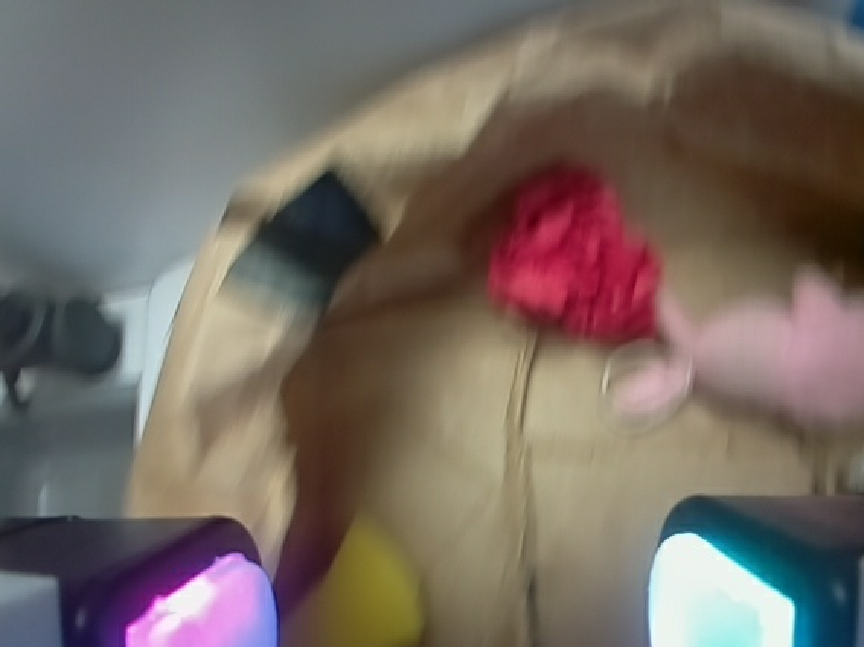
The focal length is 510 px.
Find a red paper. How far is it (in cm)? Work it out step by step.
Location: (575, 253)
Endpoints: (494, 239), (658, 266)
Size in the image = √((658 − 494)² + (266 − 239)²) = 166 px
Real size ≈ 5.7 cm
Depth = focal length × real size ÷ size in the image = 510 × 5.7 ÷ 166 = 17.5 cm
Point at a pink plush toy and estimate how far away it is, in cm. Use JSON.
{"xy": [803, 355], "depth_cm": 15.5}
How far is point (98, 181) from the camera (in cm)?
19.0
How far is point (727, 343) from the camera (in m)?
0.166
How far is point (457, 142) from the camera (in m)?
0.123
